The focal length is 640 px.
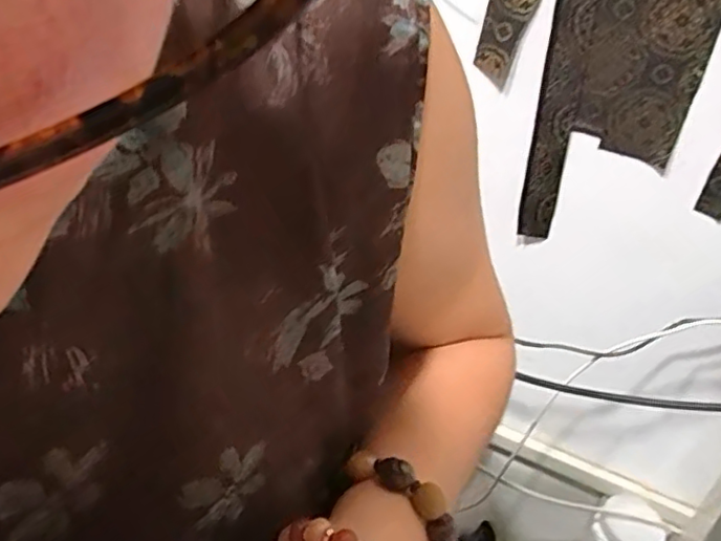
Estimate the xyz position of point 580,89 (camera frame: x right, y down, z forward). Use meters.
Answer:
(0.209, -0.173, 0.592)

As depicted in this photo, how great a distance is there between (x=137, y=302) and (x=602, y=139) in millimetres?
530

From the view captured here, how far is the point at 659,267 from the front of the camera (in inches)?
24.71

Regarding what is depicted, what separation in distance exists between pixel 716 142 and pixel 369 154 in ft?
1.525

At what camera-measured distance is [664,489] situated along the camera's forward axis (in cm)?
77.9

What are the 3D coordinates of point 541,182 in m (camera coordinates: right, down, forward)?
(0.187, -0.092, 0.653)

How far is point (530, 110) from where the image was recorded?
0.616m

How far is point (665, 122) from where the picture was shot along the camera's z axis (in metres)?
0.578

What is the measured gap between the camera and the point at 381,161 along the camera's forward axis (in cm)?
24.3

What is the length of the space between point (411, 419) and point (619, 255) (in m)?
0.408

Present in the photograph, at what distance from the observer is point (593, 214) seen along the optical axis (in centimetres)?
64.5

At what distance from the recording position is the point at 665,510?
0.787m

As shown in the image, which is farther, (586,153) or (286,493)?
(586,153)

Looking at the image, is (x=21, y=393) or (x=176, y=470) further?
(x=176, y=470)

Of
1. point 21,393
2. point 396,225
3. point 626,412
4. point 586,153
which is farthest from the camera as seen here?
point 626,412

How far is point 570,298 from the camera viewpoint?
27.37 inches

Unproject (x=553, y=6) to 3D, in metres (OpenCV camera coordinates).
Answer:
(0.176, -0.242, 0.562)

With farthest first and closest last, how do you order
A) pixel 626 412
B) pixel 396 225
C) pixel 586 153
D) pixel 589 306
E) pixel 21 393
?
pixel 626 412 → pixel 589 306 → pixel 586 153 → pixel 396 225 → pixel 21 393

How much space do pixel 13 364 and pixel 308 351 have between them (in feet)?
0.338

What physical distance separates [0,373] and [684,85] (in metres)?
0.572

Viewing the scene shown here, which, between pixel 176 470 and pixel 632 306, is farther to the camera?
pixel 632 306

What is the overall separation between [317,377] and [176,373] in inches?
2.35

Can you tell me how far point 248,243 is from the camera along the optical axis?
0.718 ft
